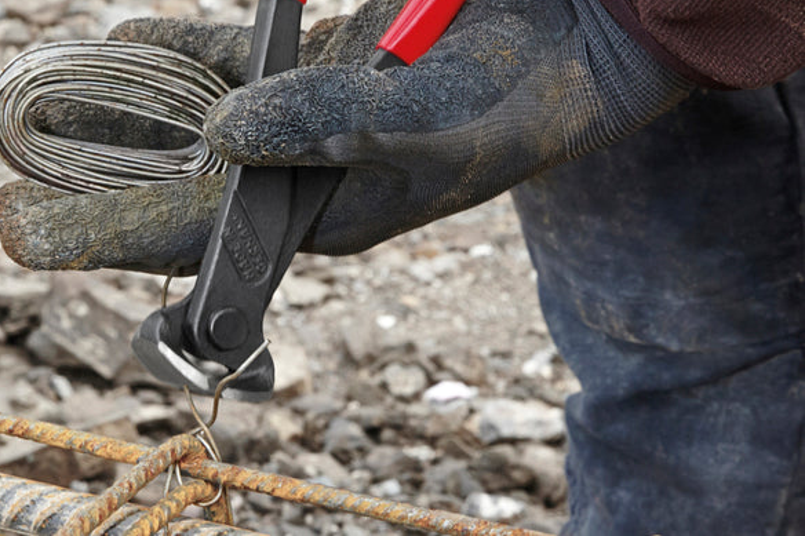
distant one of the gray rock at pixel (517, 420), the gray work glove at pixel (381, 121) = gray rock
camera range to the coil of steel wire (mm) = 671
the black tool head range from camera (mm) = 627
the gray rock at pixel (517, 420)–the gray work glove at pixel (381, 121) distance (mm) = 432
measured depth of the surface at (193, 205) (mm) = 648
